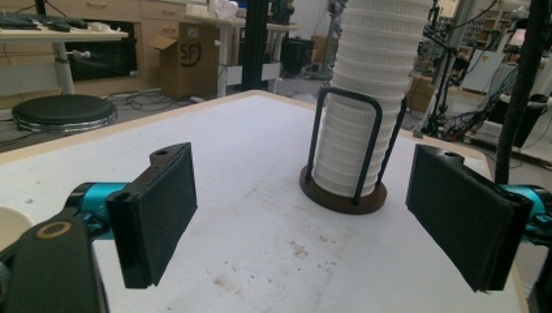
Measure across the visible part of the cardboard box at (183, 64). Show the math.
Real span ≈ 60.4 cm
Edges: (183, 22), (183, 95)
Apparent span = 95 - 22 = 73 px
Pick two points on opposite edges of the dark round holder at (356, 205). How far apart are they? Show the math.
Real span ≈ 12.7 cm
Edges: (337, 211), (363, 96)
Apparent span = √((363 - 337)² + (211 - 96)²) = 118 px
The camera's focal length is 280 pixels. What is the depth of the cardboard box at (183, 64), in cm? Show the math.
Depth = focal length × real span / apparent span = 280 × 60.4 / 73 = 231.7 cm
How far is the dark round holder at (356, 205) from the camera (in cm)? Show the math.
Depth = focal length × real span / apparent span = 280 × 12.7 / 118 = 30.1 cm
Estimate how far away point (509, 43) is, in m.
4.514
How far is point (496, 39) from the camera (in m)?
4.554
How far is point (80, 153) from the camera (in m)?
0.357
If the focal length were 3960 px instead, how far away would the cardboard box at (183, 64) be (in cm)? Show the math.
Depth = focal length × real span / apparent span = 3960 × 60.4 / 73 = 3276.5 cm
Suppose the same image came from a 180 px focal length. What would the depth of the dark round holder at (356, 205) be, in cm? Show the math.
Depth = focal length × real span / apparent span = 180 × 12.7 / 118 = 19.4 cm
